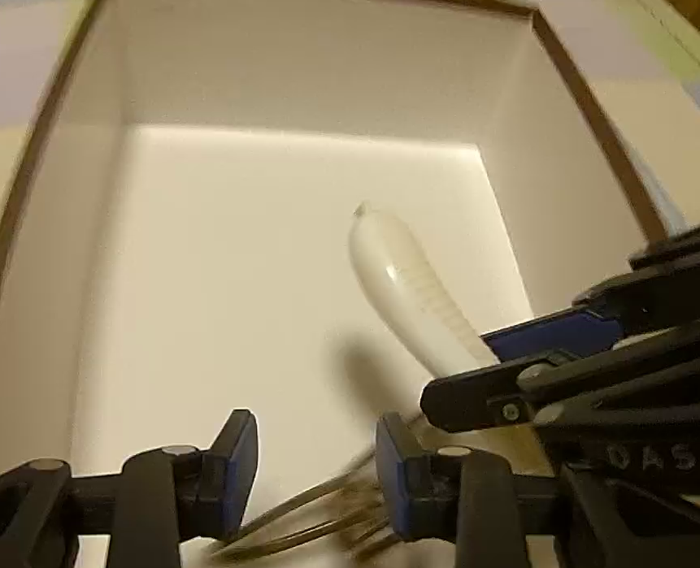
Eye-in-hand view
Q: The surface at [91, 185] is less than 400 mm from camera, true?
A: yep
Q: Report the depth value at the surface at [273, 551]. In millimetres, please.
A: Maybe 230 mm.
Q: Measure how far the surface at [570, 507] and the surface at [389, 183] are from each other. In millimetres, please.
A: Close to 303 mm.
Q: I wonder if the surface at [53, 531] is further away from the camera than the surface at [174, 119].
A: nope
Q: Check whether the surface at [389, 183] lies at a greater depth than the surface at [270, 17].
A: yep
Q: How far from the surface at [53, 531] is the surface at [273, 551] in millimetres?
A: About 174 mm apart.
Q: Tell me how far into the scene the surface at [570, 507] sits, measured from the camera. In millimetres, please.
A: 85 mm, roughly.
